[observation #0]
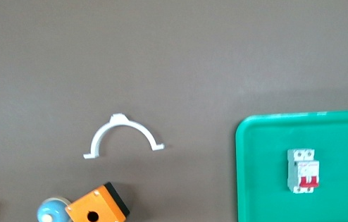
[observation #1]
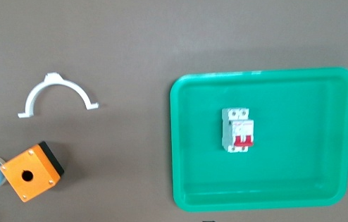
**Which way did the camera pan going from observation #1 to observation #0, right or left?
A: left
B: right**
A

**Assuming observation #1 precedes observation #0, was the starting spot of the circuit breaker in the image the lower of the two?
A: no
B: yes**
A

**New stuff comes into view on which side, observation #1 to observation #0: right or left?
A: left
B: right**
A

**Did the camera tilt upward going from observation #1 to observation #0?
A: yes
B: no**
A

